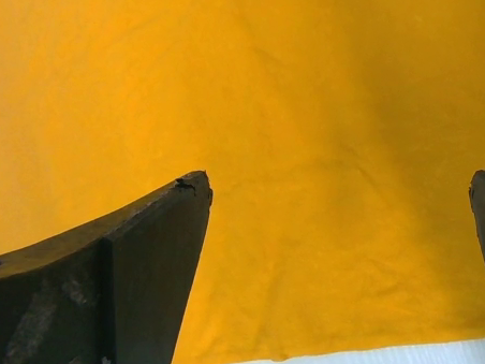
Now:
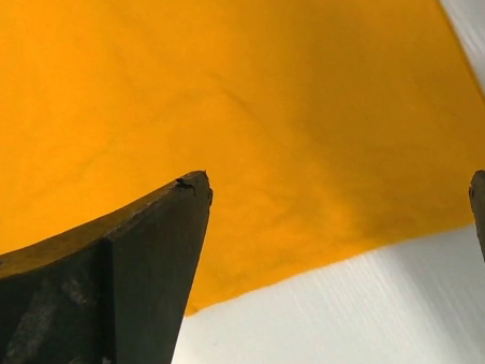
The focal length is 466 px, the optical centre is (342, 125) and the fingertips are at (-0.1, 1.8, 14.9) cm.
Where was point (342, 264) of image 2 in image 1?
[438, 346]
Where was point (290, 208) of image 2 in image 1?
[397, 283]
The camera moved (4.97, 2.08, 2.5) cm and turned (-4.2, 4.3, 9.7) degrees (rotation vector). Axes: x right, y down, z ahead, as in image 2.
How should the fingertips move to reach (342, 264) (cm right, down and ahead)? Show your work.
Match in image 1: (438, 346)
Lens distortion: small
Without the rotation = (438, 346) rotated by (4.2, -4.3, -9.7) degrees = (431, 287)
Shift in x = 431 − 342 = 89 px
Pixels from centre = 431 − 342 = 89 px
Depth = (focal length × move right − pixels from centre × move ahead) ÷ shift = (466 × 4.97 − 89 × 2.5) ÷ 89 = (2316.02 − 222.5) ÷ 89 = 2093.52 ÷ 89 = 23.5 cm
Right of the camera = (x − centre x) × depth ÷ focal length = (342 − 342) × 23.5 ÷ 466 = 0.0 cm
Down from the camera = (y − centre y) × depth ÷ focal length = (264 − 125) × 23.5 ÷ 466 = 7.0 cm
Offset = (right, down, depth) − fingertips = (0.0, 7.0, 23.5) − (-0.1, 1.8, 14.9) = (0.1, 5.2, 8.6) cm
Between the fingers? no
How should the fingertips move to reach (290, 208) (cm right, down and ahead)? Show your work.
Match in image 1: (397, 283)
Lens distortion: small
Without the rotation = (397, 283) rotated by (4.2, -4.3, -9.7) degrees = (383, 237)
Shift in x = 383 − 290 = 93 px
Pixels from centre = 383 − 342 = 41 px
Depth = (focal length × move right − pixels from centre × move ahead) ÷ shift = (466 × 4.97 − 41 × 2.5) ÷ 93 = (2316.02 − 102.5) ÷ 93 = 2213.52 ÷ 93 = 23.8 cm
Right of the camera = (x − centre x) × depth ÷ focal length = (290 − 342) × 23.8 ÷ 466 = -2.7 cm
Down from the camera = (y − centre y) × depth ÷ focal length = (208 − 125) × 23.8 ÷ 466 = 4.2 cm
Offset = (right, down, depth) − fingertips = (-2.7, 4.2, 23.8) − (-0.1, 1.8, 14.9) = (-2.6, 2.4, 8.9) cm
Between the fingers? no
